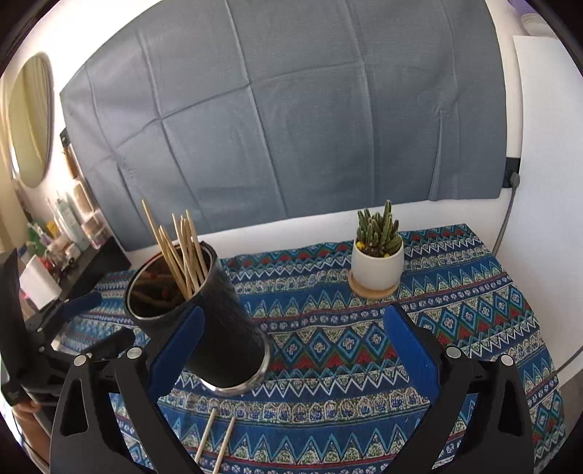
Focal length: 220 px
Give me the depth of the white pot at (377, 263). 26.8 centimeters
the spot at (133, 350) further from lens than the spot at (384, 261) no
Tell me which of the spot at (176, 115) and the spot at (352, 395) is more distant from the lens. the spot at (176, 115)
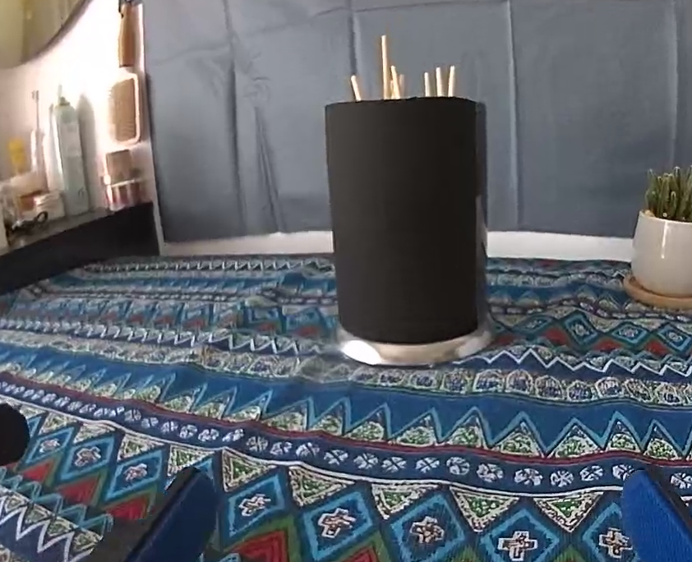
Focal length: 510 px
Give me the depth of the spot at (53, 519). 18.6 centimeters
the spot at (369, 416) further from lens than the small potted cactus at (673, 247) no
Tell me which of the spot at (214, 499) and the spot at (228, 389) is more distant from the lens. the spot at (228, 389)
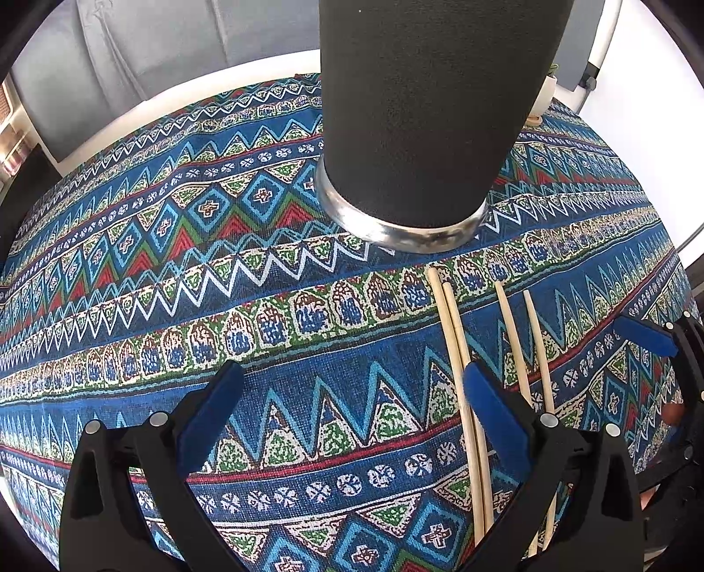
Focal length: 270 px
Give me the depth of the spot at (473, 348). 12.2 centimeters
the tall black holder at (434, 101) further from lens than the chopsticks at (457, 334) no
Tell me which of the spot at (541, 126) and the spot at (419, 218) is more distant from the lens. the spot at (541, 126)
